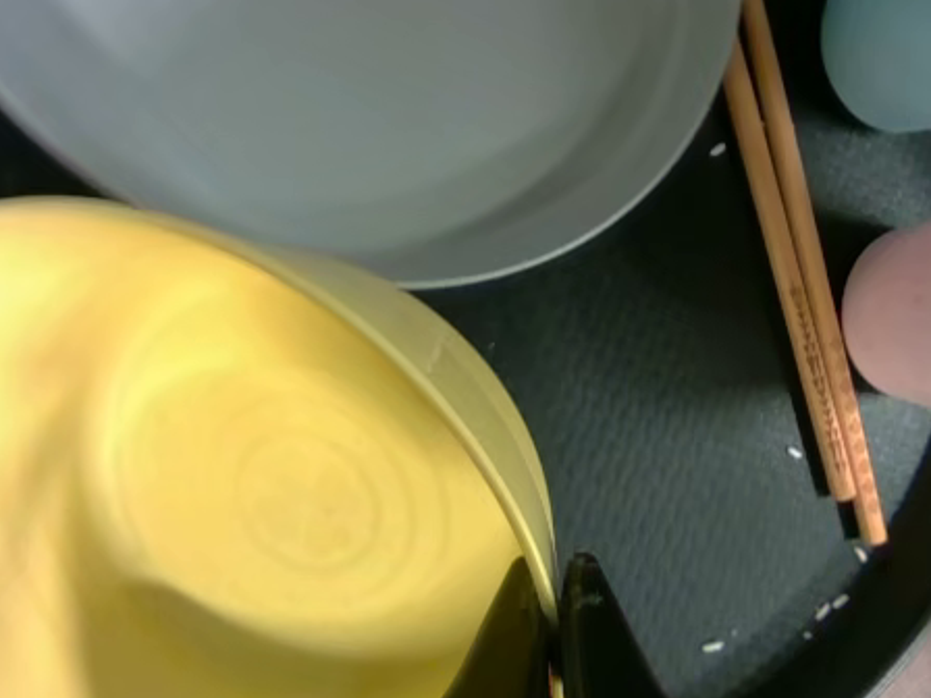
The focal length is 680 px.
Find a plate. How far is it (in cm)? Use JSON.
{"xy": [356, 102], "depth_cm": 16.8}
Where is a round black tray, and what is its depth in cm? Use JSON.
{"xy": [697, 476], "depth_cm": 20.8}
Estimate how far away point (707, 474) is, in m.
0.209
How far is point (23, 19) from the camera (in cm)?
13.9
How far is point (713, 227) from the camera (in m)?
0.206
